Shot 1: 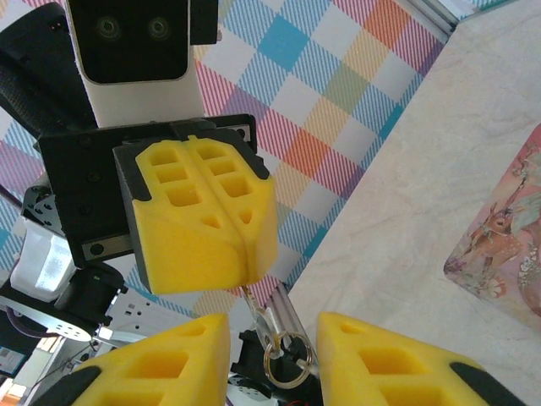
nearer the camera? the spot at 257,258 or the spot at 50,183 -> the spot at 257,258
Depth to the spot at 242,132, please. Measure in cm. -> 17.7 cm
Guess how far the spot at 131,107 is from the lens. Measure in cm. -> 14.6 cm
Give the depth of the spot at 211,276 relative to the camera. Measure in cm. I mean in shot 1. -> 10.1 cm
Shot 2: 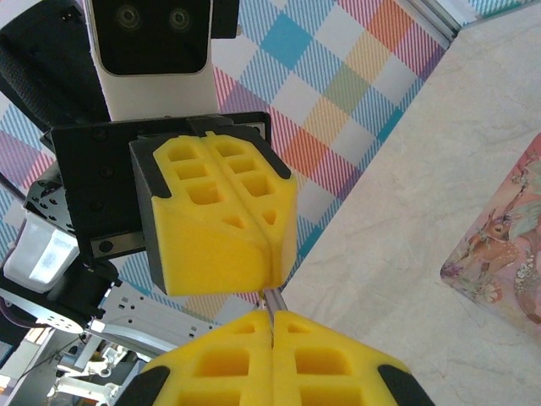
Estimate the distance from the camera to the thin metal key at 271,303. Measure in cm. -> 79.5 cm
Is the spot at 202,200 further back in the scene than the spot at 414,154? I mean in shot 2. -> no
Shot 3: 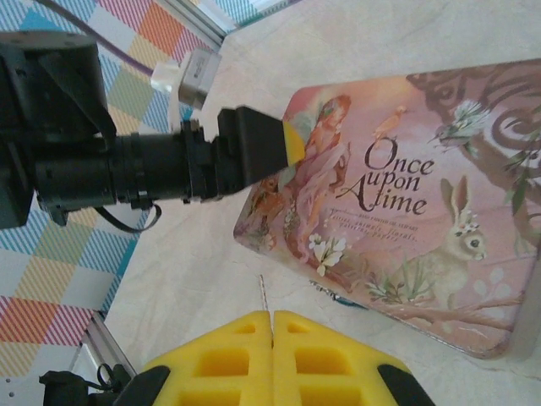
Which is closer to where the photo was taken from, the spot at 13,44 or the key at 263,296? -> the spot at 13,44
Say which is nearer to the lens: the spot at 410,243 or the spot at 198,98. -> the spot at 410,243
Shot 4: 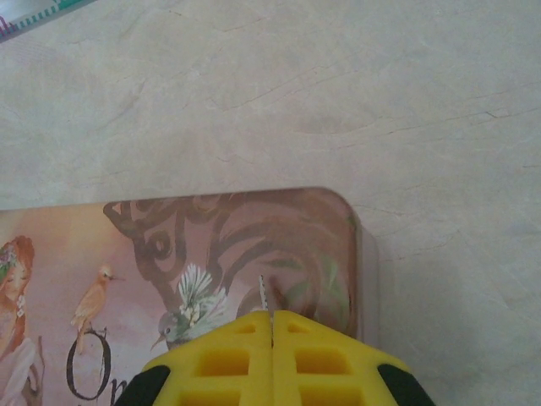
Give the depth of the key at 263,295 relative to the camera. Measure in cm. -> 10.8 cm
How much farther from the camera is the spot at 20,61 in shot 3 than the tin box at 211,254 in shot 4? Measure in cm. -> 6.7 cm
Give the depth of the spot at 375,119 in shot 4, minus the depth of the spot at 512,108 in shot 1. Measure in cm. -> -26.7 cm
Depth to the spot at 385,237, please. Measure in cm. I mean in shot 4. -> 17.9 cm
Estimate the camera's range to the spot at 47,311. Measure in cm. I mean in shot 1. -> 40.1 cm
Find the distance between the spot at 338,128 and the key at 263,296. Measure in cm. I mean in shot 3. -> 22.2 cm
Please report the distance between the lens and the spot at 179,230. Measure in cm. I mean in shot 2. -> 9.6 cm
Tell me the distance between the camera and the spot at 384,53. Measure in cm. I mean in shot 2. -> 77.3 cm
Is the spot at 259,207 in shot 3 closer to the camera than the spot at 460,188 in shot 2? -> yes
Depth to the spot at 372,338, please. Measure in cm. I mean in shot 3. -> 29.3 cm
